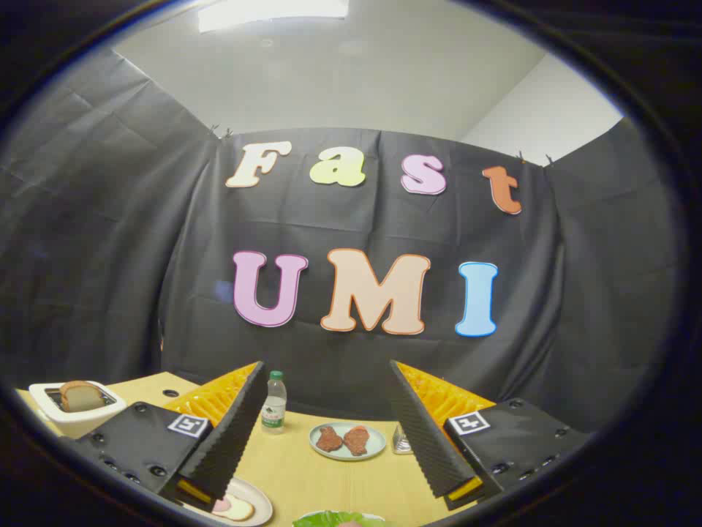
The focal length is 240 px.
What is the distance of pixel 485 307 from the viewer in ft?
2.49

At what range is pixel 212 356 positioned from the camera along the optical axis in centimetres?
75.4

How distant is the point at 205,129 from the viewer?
1.02m

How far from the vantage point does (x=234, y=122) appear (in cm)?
183.7

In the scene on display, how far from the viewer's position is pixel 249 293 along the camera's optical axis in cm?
82.6

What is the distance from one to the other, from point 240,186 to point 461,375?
1.26m

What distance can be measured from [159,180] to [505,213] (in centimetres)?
154.6

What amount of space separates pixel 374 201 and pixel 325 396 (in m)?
0.85

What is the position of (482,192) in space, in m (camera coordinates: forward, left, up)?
(0.888, -0.573, 0.357)

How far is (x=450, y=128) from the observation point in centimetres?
213.6

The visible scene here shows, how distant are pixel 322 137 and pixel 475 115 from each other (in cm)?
211.9

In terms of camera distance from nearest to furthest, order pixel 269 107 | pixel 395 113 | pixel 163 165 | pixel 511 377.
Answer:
1. pixel 511 377
2. pixel 163 165
3. pixel 269 107
4. pixel 395 113

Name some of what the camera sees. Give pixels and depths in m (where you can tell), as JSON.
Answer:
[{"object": "table", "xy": [327, 476]}, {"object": "bottle", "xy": [274, 402], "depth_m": 0.470}, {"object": "toaster", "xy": [71, 419]}]

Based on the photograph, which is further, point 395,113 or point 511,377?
point 395,113

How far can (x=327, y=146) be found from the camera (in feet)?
3.34

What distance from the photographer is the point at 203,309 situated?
806 mm

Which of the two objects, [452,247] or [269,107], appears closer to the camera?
[452,247]

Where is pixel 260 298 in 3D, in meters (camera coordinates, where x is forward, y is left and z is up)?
(0.822, 0.328, -0.144)
